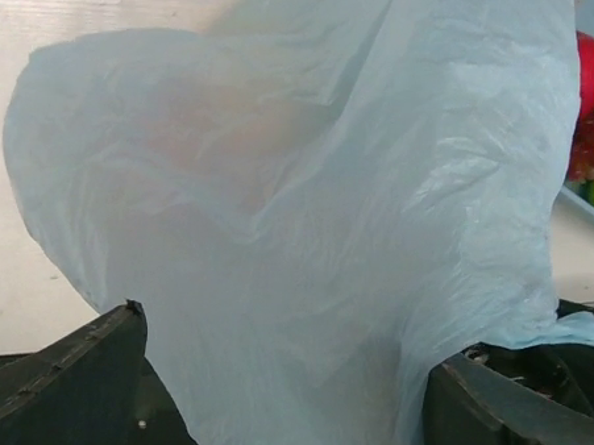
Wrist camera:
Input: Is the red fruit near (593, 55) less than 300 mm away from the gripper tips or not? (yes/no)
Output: No.
